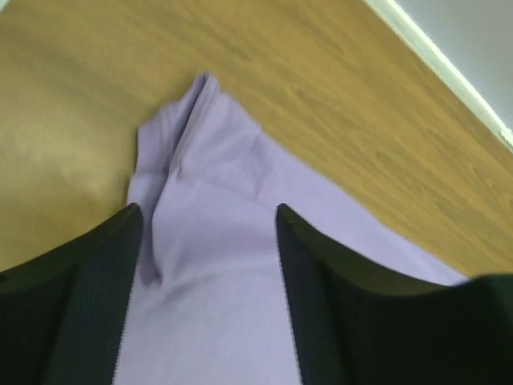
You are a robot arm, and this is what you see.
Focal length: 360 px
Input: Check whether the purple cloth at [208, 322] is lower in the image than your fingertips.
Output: Yes.
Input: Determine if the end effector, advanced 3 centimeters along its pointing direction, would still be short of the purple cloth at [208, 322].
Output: No.
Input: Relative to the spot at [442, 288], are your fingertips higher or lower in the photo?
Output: Higher.
